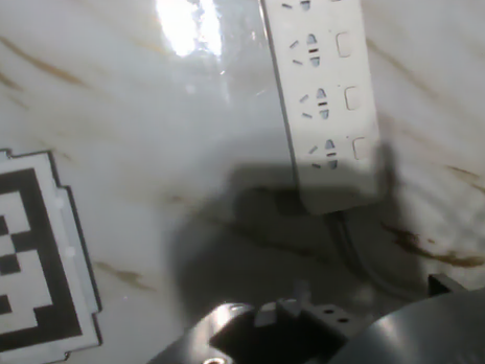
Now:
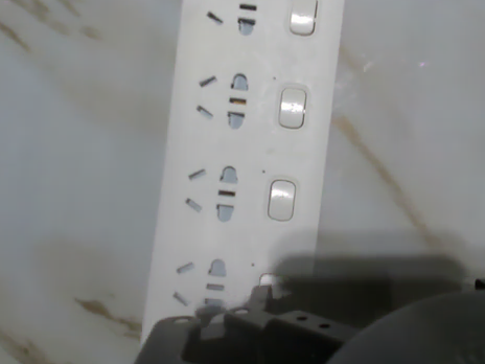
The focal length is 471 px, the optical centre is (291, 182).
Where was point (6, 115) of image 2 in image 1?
[173, 99]
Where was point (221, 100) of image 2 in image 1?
[304, 53]
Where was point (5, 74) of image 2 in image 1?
[163, 75]
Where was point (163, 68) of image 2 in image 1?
[254, 42]
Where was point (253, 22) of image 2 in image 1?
[309, 2]
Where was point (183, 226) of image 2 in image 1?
[305, 129]
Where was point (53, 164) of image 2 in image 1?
[210, 119]
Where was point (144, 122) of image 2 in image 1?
[253, 78]
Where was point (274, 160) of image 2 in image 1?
[342, 77]
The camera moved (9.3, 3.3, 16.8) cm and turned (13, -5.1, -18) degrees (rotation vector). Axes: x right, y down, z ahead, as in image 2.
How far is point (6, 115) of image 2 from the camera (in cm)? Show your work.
In image 1: (173, 99)
Lens distortion: small
With the camera's turn undone = (173, 99) rotated by (-13, 5.1, 18) degrees = (232, 181)
Parallax in x = 232 − 6 = 226 px
Pixels from centre = 232 − 291 = -59 px
Depth = (focal length × move right − pixels from centre × move ahead) ÷ parallax = (471 × 9.3 − (-59) × 16.8) ÷ 226 = (4380.3 − (-991.2)) ÷ 226 = 5371.5 ÷ 226 = 23.8 cm
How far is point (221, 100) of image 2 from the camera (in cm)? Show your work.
In image 1: (304, 53)
Lens distortion: small
With the camera's turn undone = (304, 53) rotated by (-13, 5.1, 18) degrees = (367, 177)
Parallax in x = 367 − 221 = 146 px
Pixels from centre = 367 − 291 = 76 px
Depth = (focal length × move right − pixels from centre × move ahead) ÷ parallax = (471 × 9.3 − 76 × 16.8) ÷ 146 = (4380.3 − 1276.8) ÷ 146 = 3103.5 ÷ 146 = 21.3 cm
